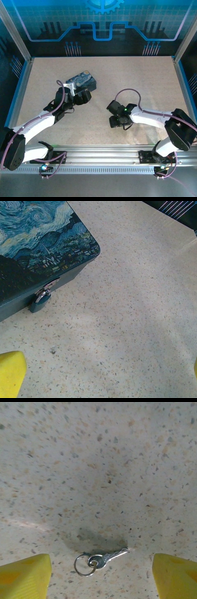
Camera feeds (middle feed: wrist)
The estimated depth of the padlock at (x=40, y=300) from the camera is 21 cm.
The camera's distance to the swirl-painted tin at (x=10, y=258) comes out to 16 cm.
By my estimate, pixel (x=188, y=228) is 69 cm from the camera.
